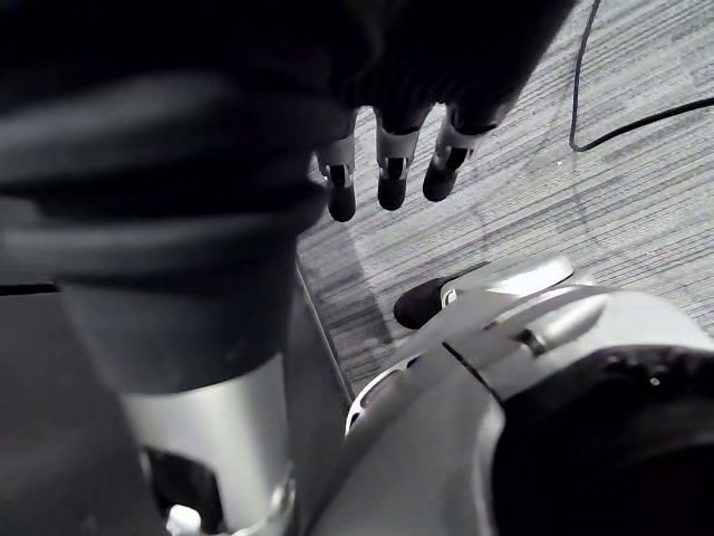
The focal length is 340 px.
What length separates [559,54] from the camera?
21.50 inches

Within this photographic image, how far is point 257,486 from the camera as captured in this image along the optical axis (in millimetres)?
71

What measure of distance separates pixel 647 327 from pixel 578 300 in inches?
0.84

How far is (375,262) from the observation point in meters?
0.654

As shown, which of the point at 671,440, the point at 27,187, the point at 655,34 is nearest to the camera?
the point at 27,187

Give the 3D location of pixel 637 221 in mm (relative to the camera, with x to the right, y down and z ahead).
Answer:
(442, -91, 520)

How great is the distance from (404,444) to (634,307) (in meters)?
0.091

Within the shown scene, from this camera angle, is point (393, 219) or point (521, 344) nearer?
point (521, 344)

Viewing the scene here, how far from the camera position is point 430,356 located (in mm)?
138

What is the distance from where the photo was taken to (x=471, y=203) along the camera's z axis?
23.12 inches

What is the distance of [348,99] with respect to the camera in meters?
0.068

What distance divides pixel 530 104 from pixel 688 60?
22.3cm

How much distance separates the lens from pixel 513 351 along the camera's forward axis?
11.9cm

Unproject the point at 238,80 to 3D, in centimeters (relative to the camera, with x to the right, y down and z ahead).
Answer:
(-1.5, -2.7, 4.6)

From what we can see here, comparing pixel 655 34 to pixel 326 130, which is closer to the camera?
pixel 326 130

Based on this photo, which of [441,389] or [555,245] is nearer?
[441,389]

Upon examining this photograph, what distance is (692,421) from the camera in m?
0.087

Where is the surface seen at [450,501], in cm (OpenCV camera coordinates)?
(2.5, 5.5, 8.5)

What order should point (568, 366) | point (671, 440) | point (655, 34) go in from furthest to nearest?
point (655, 34), point (568, 366), point (671, 440)

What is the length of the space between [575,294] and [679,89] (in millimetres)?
621

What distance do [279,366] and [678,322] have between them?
0.127 metres

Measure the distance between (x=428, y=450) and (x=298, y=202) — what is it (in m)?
0.079

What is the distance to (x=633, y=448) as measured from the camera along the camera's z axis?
3.47 inches
